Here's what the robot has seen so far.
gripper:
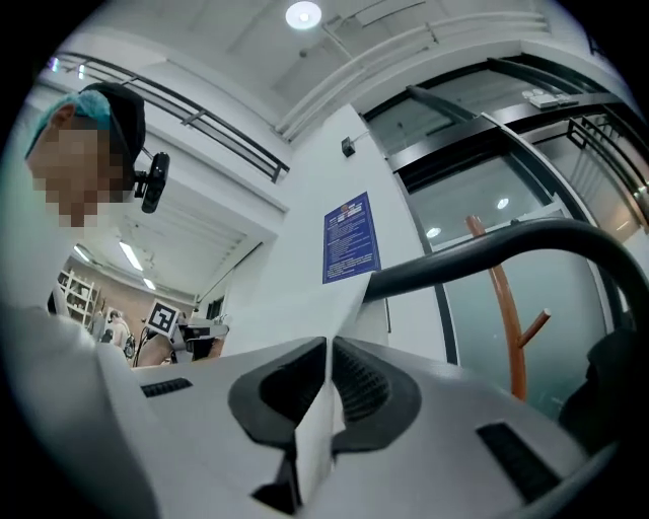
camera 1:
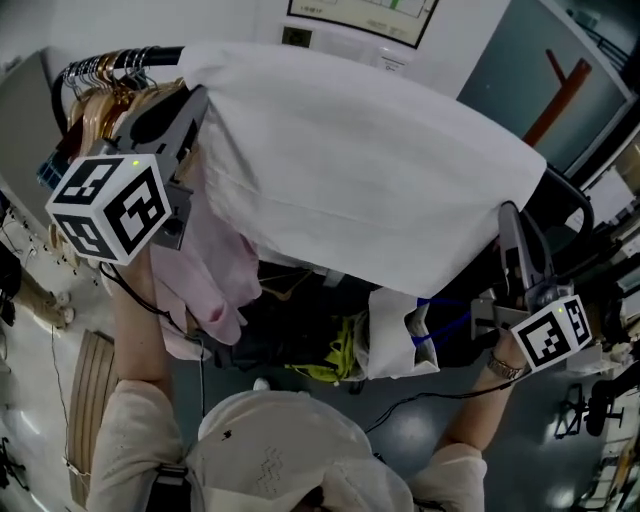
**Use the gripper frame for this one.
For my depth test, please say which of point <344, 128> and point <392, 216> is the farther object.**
point <344, 128>

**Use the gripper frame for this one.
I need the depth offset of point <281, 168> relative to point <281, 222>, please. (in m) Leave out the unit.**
0.63

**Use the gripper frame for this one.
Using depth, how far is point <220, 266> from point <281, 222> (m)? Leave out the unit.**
1.98

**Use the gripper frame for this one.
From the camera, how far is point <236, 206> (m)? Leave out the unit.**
1.13

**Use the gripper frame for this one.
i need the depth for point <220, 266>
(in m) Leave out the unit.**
2.55

